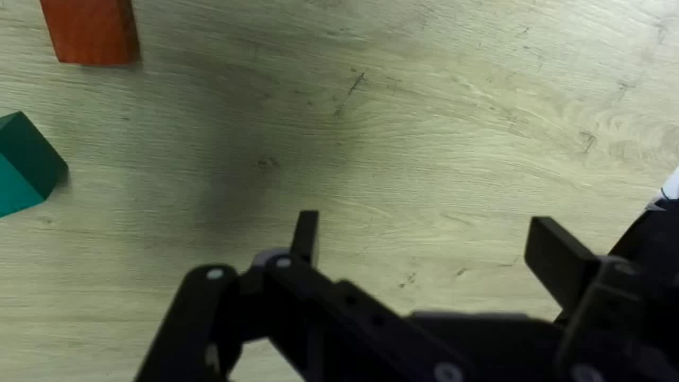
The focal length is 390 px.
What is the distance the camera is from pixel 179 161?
0.33 meters

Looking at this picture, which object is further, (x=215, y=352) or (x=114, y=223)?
(x=114, y=223)

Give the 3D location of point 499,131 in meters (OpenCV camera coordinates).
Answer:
(0.159, -0.062, 0.394)

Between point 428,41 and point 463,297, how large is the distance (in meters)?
0.35

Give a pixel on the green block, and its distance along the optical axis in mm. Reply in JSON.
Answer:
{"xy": [26, 164], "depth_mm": 260}

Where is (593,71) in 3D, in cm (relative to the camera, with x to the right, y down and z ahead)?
(24.8, -11.9, 38.4)

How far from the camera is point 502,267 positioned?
519 millimetres

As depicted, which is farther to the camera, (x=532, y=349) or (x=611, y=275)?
(x=611, y=275)

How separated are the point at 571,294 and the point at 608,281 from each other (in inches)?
0.96

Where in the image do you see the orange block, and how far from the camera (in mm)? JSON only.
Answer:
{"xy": [96, 32], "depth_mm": 227}

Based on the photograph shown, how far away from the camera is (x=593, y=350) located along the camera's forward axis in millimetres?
75

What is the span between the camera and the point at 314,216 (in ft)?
0.48

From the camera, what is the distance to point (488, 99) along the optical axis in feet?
1.22

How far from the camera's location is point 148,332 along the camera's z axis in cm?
41.8

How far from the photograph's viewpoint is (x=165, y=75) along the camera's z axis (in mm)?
286

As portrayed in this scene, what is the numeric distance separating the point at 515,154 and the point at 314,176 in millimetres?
219

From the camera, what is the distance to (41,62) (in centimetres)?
26.2

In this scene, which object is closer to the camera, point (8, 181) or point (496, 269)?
point (8, 181)

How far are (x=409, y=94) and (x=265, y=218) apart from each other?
0.584 feet
